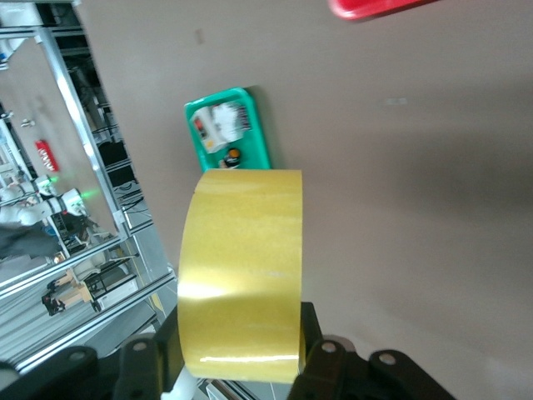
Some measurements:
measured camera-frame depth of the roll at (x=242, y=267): 137 mm
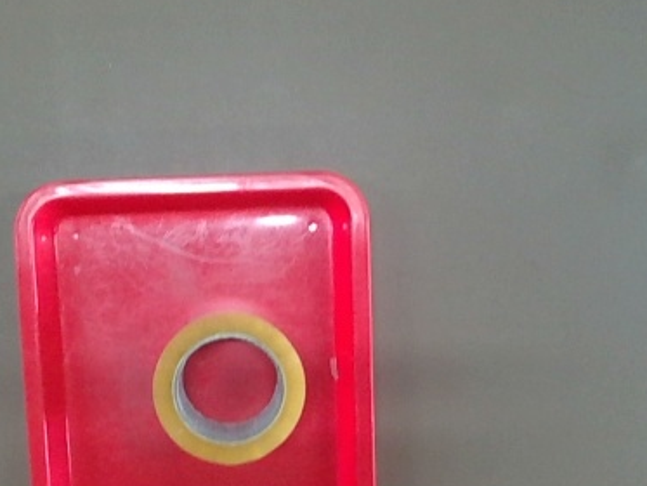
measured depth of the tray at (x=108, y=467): 547 mm
